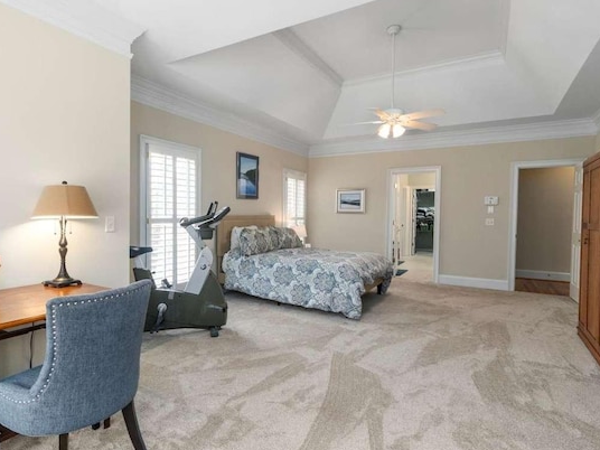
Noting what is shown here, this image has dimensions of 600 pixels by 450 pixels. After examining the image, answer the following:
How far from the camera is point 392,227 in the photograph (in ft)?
23.5

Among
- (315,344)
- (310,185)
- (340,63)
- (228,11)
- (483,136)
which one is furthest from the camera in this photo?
(310,185)

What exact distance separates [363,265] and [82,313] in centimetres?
364

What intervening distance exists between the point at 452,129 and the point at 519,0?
9.61 feet

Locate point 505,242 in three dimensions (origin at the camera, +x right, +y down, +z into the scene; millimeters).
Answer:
(3505, 302, 6163)

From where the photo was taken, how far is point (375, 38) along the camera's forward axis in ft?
14.4

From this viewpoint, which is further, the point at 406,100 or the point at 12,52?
the point at 406,100

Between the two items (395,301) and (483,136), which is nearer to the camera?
(395,301)

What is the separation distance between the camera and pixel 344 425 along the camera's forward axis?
214cm

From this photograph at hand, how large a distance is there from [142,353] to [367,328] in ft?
7.71

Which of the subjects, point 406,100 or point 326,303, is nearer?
point 326,303

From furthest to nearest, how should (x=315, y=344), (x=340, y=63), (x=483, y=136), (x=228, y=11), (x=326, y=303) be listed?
1. (x=483, y=136)
2. (x=340, y=63)
3. (x=326, y=303)
4. (x=315, y=344)
5. (x=228, y=11)

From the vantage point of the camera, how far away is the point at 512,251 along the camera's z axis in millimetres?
6122

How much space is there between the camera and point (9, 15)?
2.22m

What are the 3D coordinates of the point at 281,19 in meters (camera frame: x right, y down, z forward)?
(-0.15, -1.65, 2.83)

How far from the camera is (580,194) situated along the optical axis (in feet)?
17.3

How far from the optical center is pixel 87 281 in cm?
273

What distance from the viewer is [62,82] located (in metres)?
2.51

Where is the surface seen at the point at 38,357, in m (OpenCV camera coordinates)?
(-1.89, 0.96, 2.41)

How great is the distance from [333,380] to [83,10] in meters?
3.39

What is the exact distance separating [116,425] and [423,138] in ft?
21.1

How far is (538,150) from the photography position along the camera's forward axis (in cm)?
600

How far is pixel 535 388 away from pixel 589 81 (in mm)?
3427
